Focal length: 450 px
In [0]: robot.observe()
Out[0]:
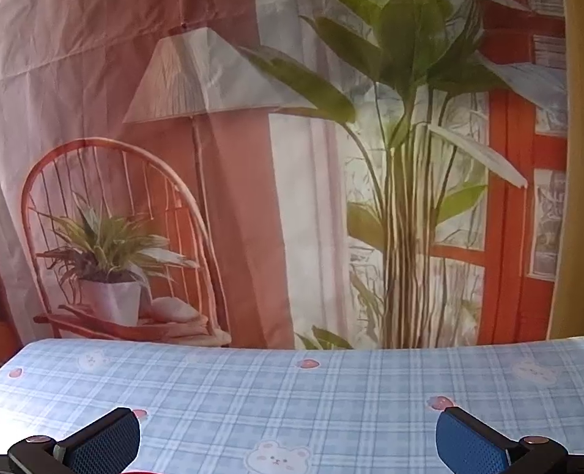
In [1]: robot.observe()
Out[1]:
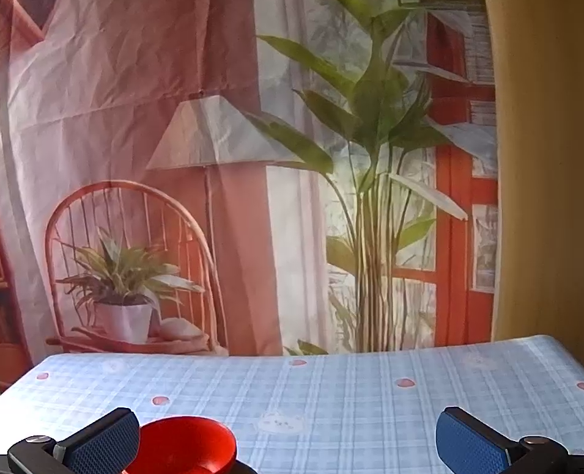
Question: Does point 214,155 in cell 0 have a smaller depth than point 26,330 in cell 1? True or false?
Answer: True

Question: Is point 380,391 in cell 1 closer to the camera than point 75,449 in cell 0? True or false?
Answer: False

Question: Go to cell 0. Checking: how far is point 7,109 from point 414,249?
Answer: 75.3 centimetres

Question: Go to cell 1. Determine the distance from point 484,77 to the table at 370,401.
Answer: 55.1 centimetres

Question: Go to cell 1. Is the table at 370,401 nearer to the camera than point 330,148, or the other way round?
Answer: The table at 370,401

